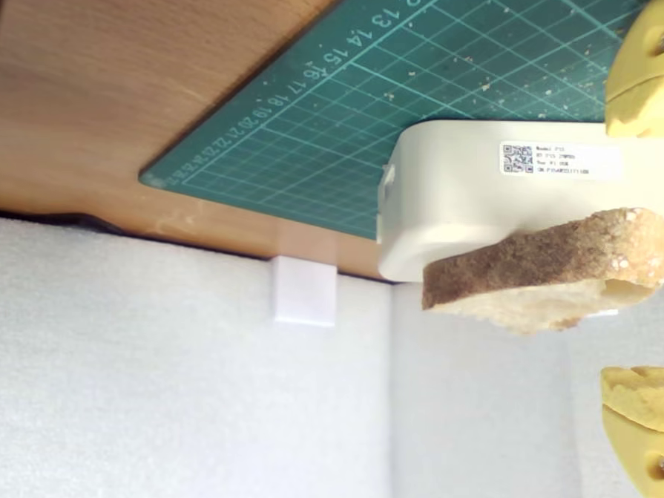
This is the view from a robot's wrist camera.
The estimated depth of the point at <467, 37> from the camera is 217 millimetres.
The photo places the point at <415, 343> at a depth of 633 millimetres.
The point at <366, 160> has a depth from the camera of 331 millimetres.
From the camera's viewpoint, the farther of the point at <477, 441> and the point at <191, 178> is the point at <477, 441>.
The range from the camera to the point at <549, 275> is 238 millimetres.
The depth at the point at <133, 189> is 396 millimetres.
